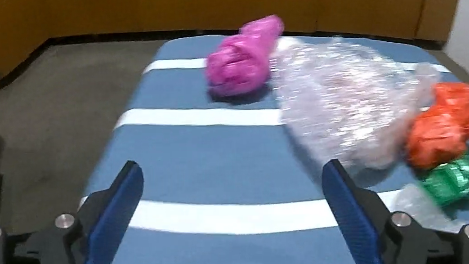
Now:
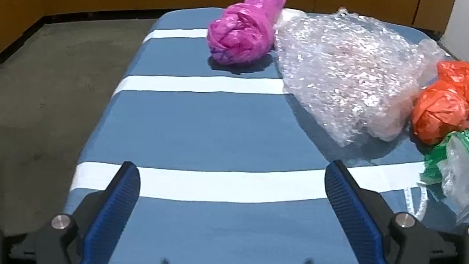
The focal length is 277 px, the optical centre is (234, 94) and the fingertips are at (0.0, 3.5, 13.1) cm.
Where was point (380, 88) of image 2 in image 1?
[373, 119]
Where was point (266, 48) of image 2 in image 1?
[262, 79]
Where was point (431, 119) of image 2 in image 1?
[424, 146]
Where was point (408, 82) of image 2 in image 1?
[401, 111]
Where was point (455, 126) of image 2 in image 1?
[449, 151]
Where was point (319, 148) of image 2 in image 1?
[313, 180]
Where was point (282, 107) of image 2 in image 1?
[278, 139]
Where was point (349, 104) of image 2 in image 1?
[342, 137]
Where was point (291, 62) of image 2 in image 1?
[287, 94]
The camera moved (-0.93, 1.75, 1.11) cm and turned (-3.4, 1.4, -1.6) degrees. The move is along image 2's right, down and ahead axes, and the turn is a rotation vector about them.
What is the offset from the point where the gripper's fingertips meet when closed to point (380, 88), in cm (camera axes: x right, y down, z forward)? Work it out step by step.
Match in image 1: (373, 119)
Lens distortion: too large to triangulate
Depth ≈ 21.3 cm
Right of the camera ≈ 12.5 cm
Down from the camera ≈ -0.5 cm
From the fingertips = (right, down, depth) - fingertips = (12.5, -0.5, 21.3) - (0.0, 3.5, 13.1) = (12.5, -4.0, 8.2) cm
Would closing now pinch that exact spot? no
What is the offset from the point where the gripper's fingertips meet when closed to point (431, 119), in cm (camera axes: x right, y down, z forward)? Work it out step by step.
Match in image 1: (424, 146)
Lens distortion: too large to triangulate
Depth ≈ 21.8 cm
Right of the camera ≈ 19.1 cm
Down from the camera ≈ 2.5 cm
From the fingertips = (right, down, depth) - fingertips = (19.1, 2.5, 21.8) - (0.0, 3.5, 13.1) = (19.1, -1.0, 8.7) cm
Would closing now pinch that exact spot? no
